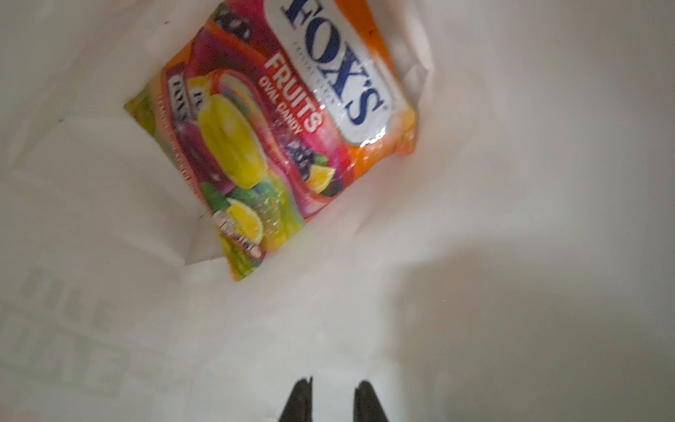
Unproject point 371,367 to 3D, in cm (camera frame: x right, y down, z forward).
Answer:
(1.6, 7.0, 15.7)

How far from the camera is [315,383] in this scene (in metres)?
0.16

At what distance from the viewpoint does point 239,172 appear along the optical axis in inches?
7.68

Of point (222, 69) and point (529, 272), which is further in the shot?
point (222, 69)

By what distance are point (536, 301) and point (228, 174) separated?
0.17 meters

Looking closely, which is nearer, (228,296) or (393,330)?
(393,330)

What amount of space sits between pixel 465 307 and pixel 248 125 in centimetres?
14.3

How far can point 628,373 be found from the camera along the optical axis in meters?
0.11

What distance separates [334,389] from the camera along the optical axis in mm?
158

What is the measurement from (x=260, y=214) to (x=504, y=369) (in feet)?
0.48

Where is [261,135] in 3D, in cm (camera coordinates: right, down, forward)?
(-4.4, -4.1, 18.5)

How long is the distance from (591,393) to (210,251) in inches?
9.05

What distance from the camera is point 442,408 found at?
0.14 m

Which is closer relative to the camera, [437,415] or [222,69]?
[437,415]

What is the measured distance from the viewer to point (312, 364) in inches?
6.68

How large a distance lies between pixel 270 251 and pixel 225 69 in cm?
10.3

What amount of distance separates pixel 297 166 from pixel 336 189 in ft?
0.09

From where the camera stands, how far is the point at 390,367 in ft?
0.50

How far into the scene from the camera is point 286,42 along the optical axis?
0.559ft

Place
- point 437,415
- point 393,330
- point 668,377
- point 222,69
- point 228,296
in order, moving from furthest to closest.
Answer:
point 228,296 > point 222,69 > point 393,330 > point 437,415 > point 668,377

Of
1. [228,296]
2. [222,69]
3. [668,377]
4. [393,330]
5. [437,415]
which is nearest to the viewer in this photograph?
[668,377]

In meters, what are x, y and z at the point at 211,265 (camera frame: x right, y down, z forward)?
(-0.094, 0.038, 0.240)

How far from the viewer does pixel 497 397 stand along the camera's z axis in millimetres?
128
